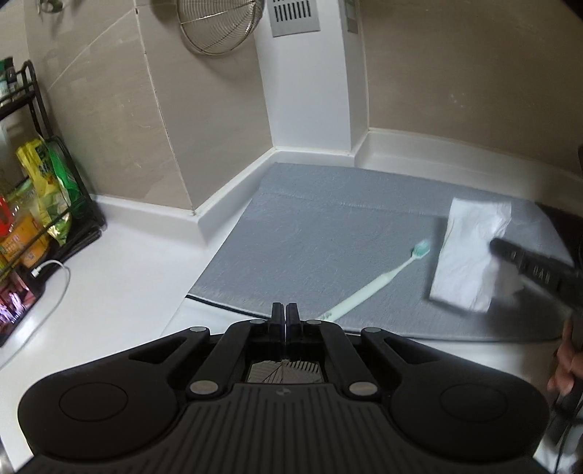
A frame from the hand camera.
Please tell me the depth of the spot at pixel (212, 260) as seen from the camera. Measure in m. Maybe 0.341 metres.
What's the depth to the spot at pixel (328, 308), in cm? Roughly 26.6 centimetres.
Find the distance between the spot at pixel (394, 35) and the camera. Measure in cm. Depth: 38.6 centimetres.
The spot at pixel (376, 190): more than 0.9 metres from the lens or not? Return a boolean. false
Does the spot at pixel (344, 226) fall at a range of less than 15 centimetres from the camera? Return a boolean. false
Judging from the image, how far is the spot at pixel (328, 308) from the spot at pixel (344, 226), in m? Around 0.133 metres.
